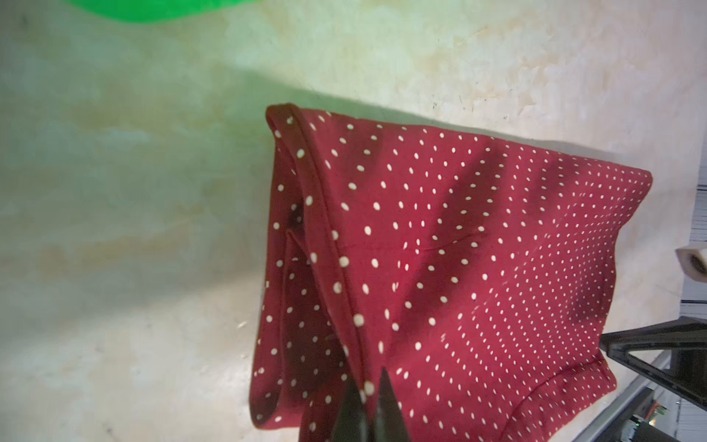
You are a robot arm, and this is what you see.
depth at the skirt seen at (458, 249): 0.157 m
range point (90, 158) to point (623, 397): 0.657 m
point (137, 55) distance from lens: 0.097 m
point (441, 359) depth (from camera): 0.172 m
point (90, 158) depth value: 0.095 m
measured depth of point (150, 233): 0.106 m
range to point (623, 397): 0.386 m
